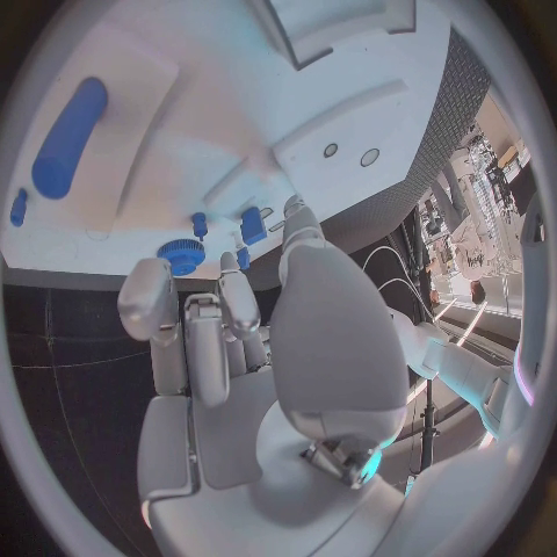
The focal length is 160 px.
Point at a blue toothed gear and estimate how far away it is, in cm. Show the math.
Position in the image: (185, 255)
Endpoints: (172, 242), (196, 269)
Apparent size = sqrt((196 - 172)**2 + (269 - 242)**2) = 36 px
Physical size ~ 4.1 cm
Depth = focal length * physical size / apparent size = 160 * 4.1 / 36 = 18.2 cm
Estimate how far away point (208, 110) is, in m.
0.065
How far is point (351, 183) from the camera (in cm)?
16.0
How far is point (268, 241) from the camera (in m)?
0.257
